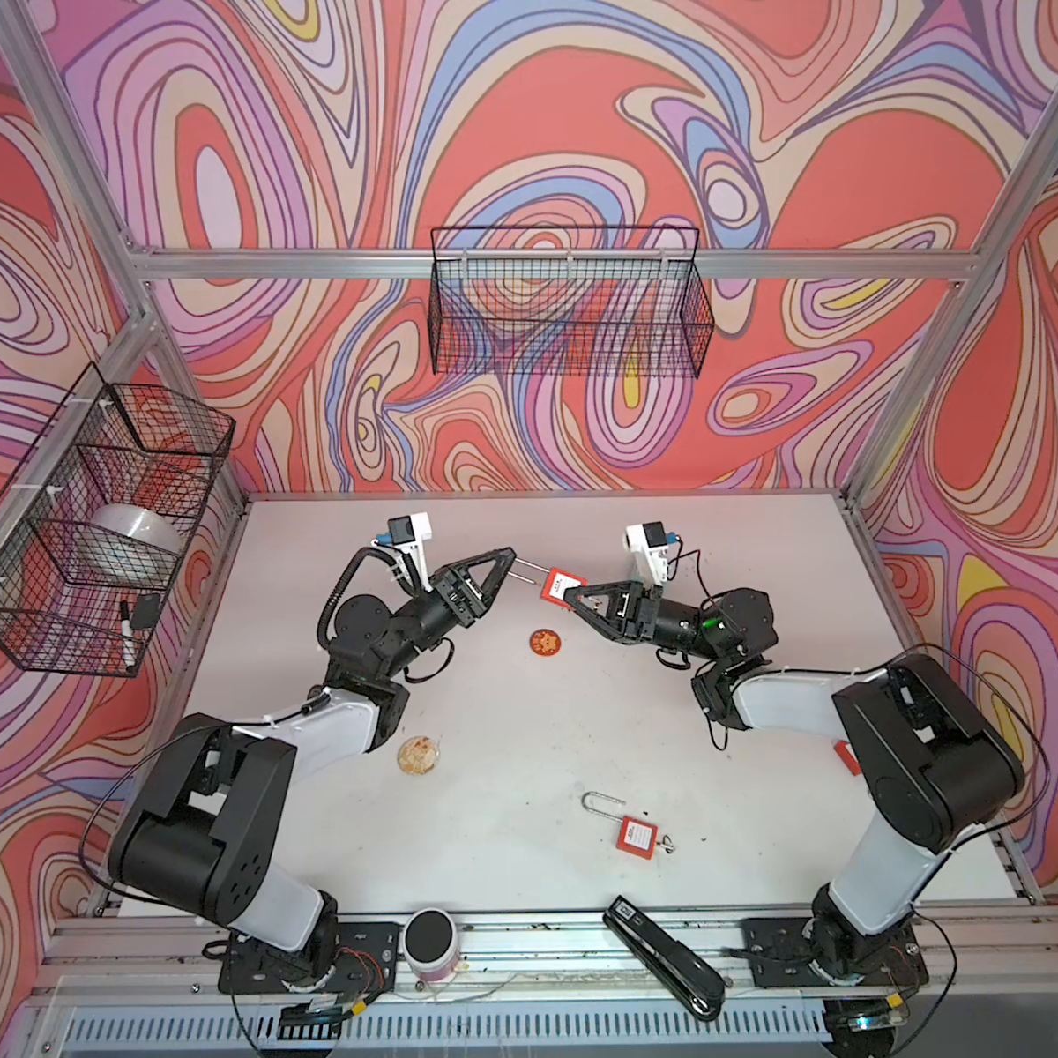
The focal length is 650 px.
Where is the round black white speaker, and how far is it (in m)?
(429, 935), 0.714 m
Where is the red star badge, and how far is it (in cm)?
(546, 643), 102.3 cm
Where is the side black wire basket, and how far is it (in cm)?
(66, 573), 75.5 cm
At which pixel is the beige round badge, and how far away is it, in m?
(417, 756), 0.898 m
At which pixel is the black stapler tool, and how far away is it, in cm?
(696, 987), 67.6 cm
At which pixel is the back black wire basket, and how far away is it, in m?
(608, 301), 1.004 m
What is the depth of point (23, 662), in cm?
68.4
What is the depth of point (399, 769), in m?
0.890
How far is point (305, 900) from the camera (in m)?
0.629
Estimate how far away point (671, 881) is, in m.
0.810
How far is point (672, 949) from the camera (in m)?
0.703
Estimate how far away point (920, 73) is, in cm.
78.4
